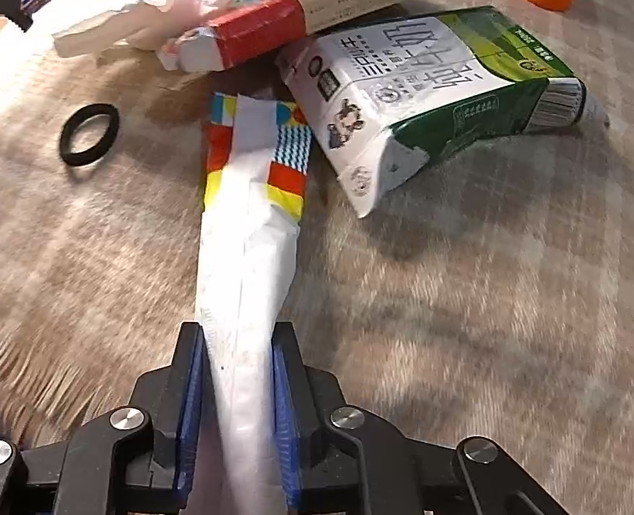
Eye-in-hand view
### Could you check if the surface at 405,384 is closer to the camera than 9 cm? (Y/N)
N

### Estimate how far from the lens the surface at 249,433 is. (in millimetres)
approximately 104 mm

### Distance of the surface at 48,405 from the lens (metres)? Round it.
approximately 0.15 m

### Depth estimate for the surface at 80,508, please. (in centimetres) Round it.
approximately 5 cm

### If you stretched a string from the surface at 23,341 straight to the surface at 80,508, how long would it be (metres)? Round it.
approximately 0.14 m

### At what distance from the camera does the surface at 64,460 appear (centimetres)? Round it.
approximately 6 cm

